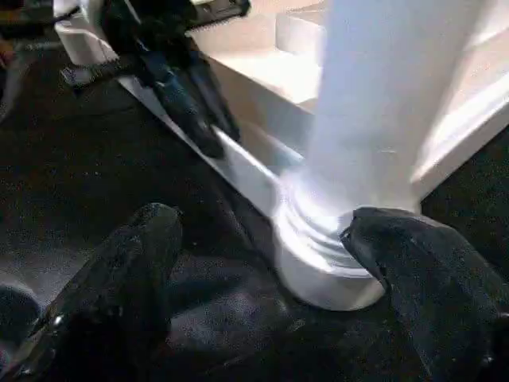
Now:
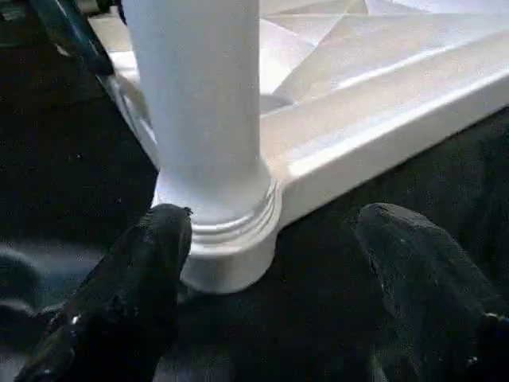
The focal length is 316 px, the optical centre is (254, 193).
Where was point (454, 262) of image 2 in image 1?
on the gripper
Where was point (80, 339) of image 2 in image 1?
on the gripper
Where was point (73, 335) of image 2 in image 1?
on the gripper
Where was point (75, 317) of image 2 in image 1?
on the gripper
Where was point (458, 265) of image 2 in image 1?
on the gripper
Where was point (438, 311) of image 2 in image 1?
on the gripper
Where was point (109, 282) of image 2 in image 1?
on the gripper
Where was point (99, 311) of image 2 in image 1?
on the gripper
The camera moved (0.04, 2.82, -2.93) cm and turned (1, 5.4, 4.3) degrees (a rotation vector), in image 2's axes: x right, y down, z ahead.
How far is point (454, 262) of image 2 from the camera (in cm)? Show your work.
Same point in image 1: it moves with the camera, so can't triangulate
Depth by eye ≈ 6.8 cm
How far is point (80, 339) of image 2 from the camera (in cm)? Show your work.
Same point in image 1: it moves with the camera, so can't triangulate
Depth by eye ≈ 5.7 cm
